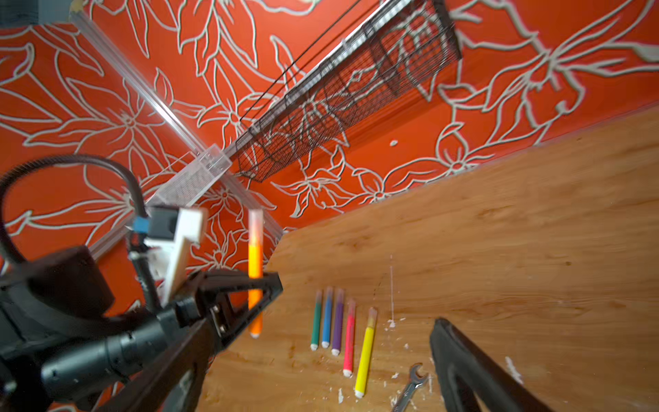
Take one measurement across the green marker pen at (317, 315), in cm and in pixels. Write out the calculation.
Real size: about 13.3 cm
Edges: (313, 350), (320, 290)
Size in the image = sqrt((320 - 313)^2 + (350 - 290)^2) = 60 px
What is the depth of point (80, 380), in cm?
19.8
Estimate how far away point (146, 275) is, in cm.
21.1
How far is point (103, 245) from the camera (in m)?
0.598
